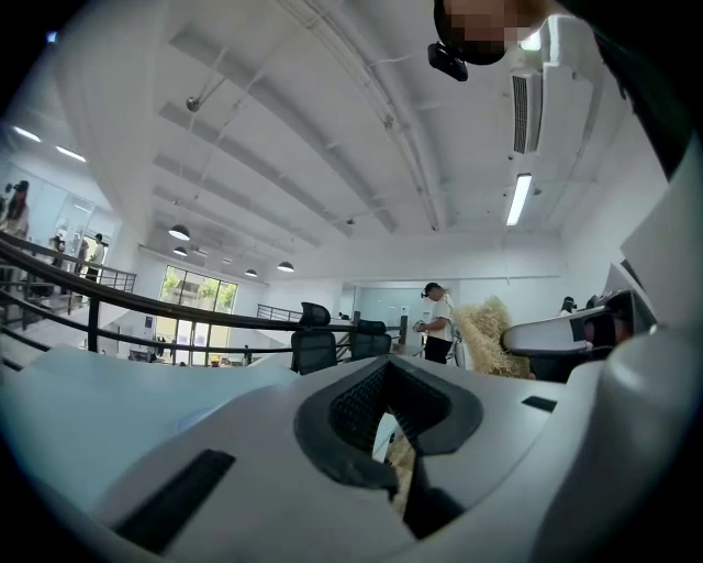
<question>Camera distance of point 280,223 in m?</question>
<answer>~4.94 m</answer>
<question>Figure out whether the sponge at 483,335 or point 325,214 is nearer the camera.</question>
<answer>the sponge at 483,335</answer>
<question>Depth estimate for point 490,293, please. In m, please.</question>
<answer>~2.78 m</answer>
<question>Now determine: point 231,304 or point 324,223, which is farther from the camera?</question>
<answer>point 231,304</answer>
<question>Can you measure the sponge at 483,335 to point 280,223 in m?</question>
<answer>~5.55 m</answer>
